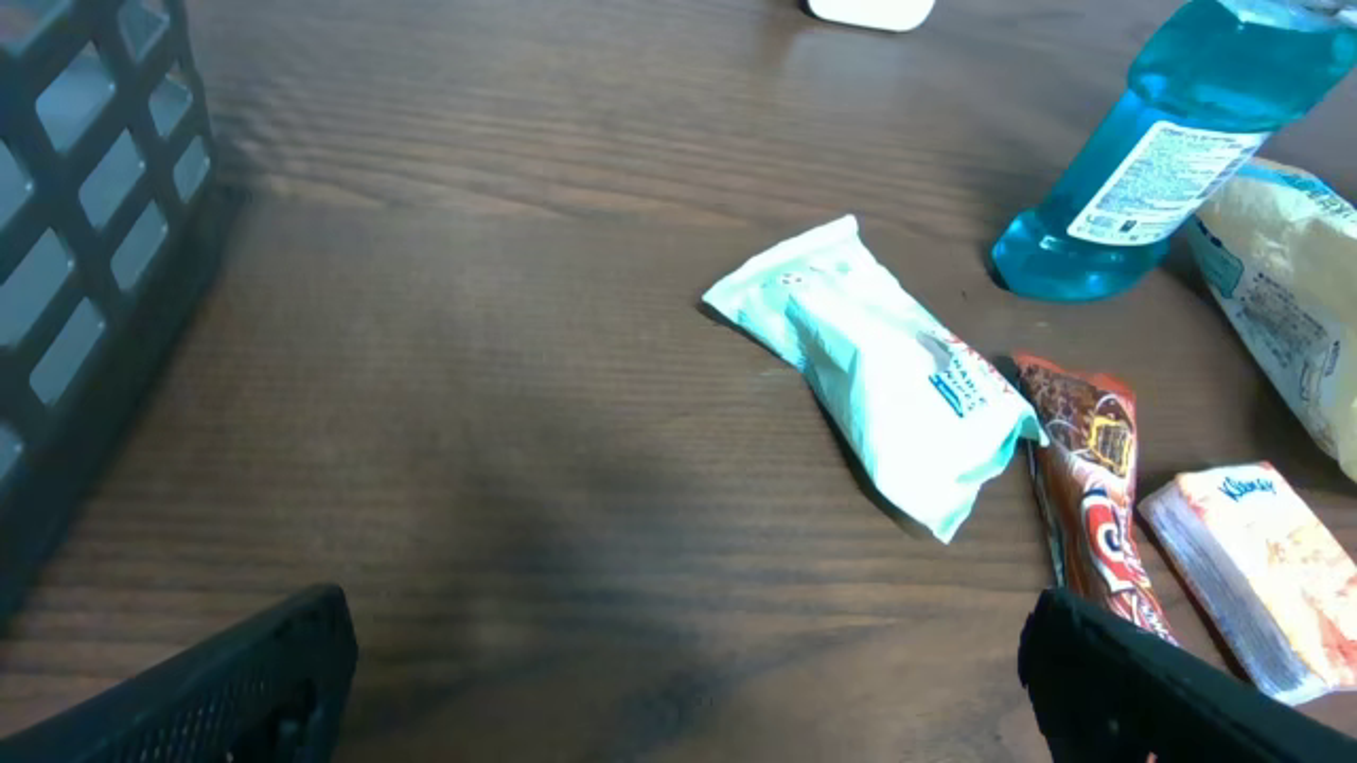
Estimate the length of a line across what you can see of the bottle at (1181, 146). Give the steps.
Physical span: about 5.1 cm
Endpoints: (1127, 92), (1218, 183)
Span in the image = sqrt((1218 - 1127)^2 + (183 - 92)^2) = 129 px
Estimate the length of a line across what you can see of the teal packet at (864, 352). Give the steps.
Physical span: about 11.6 cm
Endpoints: (769, 251), (984, 479)
Span in the image = sqrt((984 - 769)^2 + (479 - 251)^2) = 313 px
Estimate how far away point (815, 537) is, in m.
0.230
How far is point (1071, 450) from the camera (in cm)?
24.1
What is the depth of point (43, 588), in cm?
17.5
